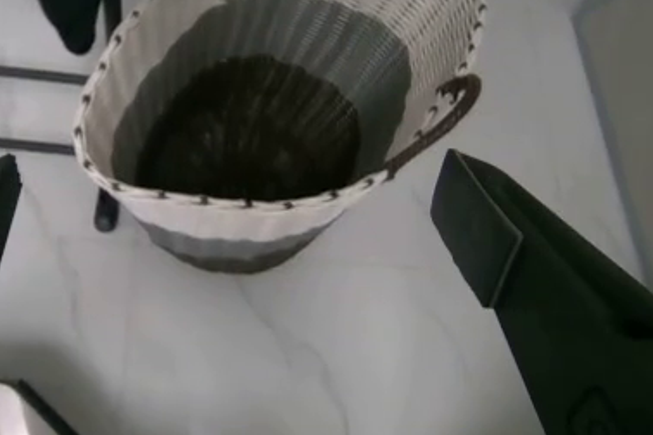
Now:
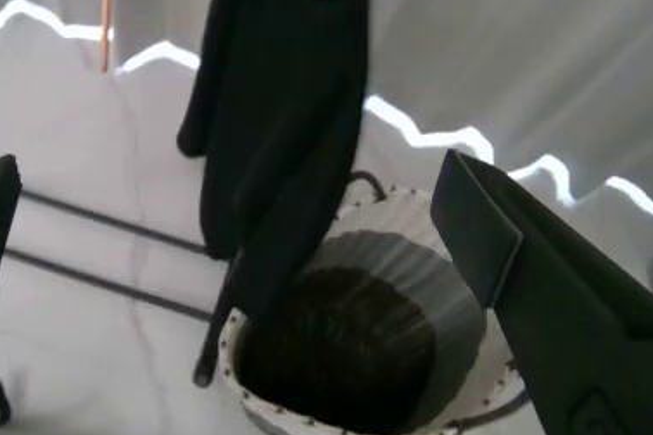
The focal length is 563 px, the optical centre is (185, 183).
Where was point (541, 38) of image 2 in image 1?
out of view
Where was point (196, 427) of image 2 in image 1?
[106, 275]
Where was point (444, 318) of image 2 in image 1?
[364, 89]
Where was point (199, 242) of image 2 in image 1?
[75, 72]
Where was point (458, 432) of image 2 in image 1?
[389, 174]
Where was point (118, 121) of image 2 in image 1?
out of view
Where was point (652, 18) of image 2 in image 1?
out of view
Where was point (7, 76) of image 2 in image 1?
out of view
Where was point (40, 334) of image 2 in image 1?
out of view
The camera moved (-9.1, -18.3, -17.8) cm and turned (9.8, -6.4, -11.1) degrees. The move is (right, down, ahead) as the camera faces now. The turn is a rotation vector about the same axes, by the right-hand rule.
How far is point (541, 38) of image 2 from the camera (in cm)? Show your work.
Same point in image 1: out of view, so can't triangulate
Depth by eye ≈ 116.4 cm
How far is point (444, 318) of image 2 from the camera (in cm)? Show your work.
Same point in image 1: (364, 89)
Lens distortion: small
Corrected for the turn = (364, 89) rotated by (-9.8, 6.4, 11.1) degrees = (440, 227)
Disparity in y = 227 − 318 = -91 px
Pixels from centre = 227 − 183 = 44 px
Depth = (focal length × move down − pixels from centre × move ahead) ÷ disparity = (563 × (-18.3) − 44 × (-17.8)) ÷ (-91) = (-10302.9 − (-783.2)) ÷ (-91) = -9519.7 ÷ (-91) = 104.6 cm
